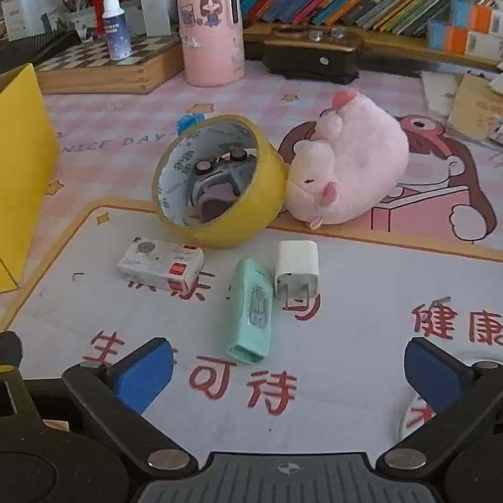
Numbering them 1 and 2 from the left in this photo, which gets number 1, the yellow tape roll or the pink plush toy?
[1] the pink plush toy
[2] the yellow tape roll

[2] the yellow tape roll

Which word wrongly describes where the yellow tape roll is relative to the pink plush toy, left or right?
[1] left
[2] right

[2] right

